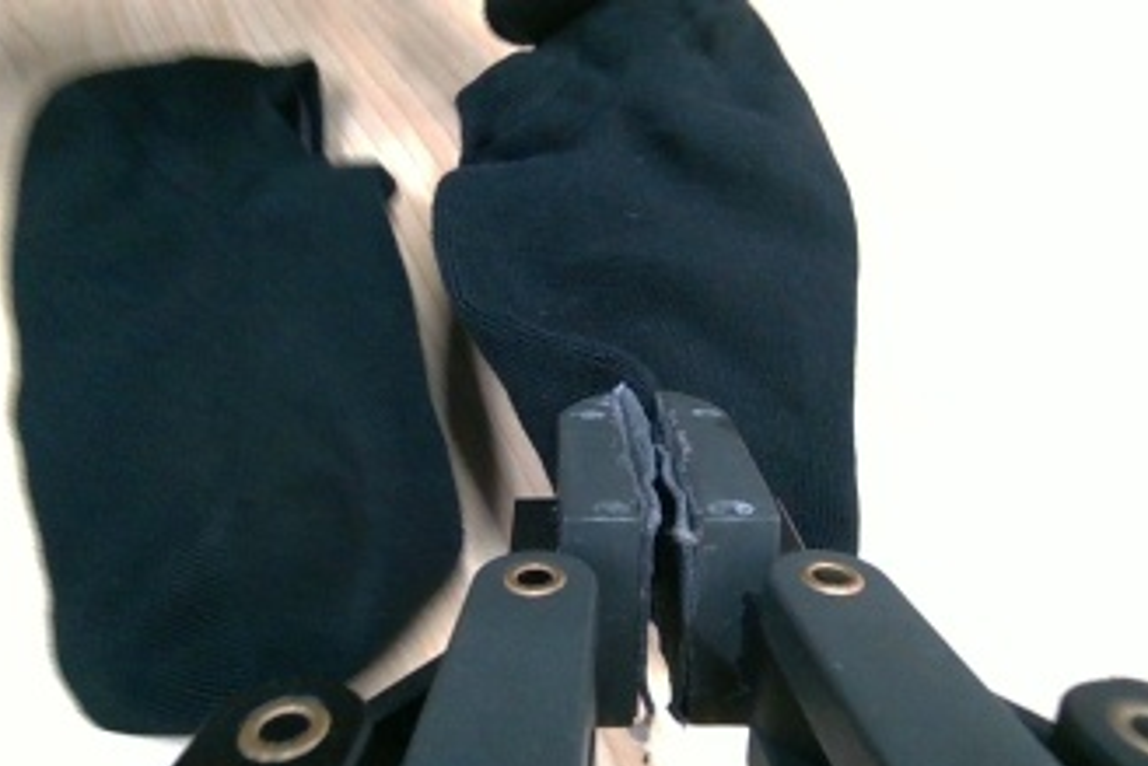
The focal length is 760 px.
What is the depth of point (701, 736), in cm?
11.7
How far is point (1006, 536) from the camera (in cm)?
13.5
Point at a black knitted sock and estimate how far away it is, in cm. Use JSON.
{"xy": [239, 480], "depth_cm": 12.8}
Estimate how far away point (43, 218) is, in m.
0.169
